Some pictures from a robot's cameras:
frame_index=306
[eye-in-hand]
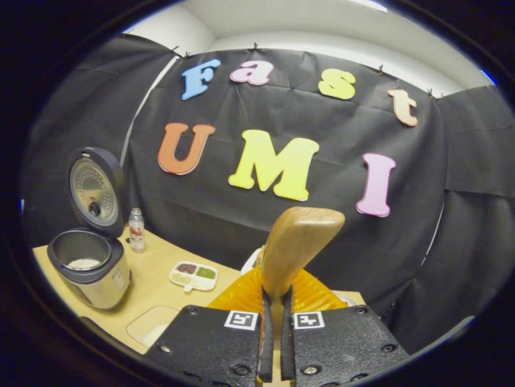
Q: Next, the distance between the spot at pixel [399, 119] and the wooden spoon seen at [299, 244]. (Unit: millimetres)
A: 981 mm
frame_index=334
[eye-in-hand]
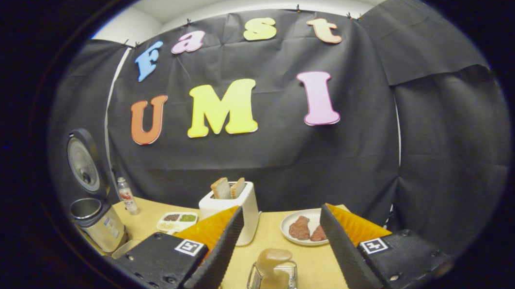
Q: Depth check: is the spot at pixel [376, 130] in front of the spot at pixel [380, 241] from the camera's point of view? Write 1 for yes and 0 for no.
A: 0
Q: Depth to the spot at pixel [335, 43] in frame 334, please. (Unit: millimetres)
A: 626 mm
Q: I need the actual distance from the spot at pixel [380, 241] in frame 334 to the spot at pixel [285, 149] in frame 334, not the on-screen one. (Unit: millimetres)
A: 626 mm
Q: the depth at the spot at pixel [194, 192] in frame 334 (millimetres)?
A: 729 mm
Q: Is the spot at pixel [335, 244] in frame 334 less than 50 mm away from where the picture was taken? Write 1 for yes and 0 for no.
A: 0
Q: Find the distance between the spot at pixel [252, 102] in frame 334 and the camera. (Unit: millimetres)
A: 703 mm
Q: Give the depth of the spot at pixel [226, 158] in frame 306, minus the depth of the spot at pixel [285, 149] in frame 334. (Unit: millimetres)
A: 111 mm
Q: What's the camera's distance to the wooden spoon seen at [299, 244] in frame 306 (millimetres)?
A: 82 mm
